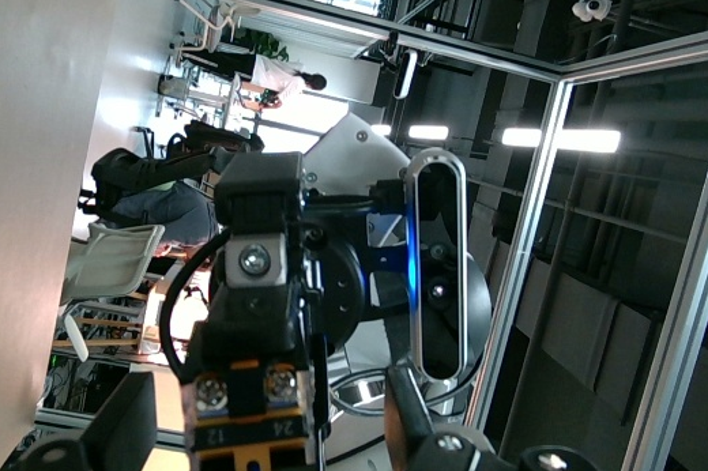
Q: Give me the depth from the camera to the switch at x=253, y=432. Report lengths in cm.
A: About 14.3 cm.
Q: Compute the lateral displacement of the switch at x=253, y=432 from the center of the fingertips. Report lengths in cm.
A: 0.4 cm to the left.
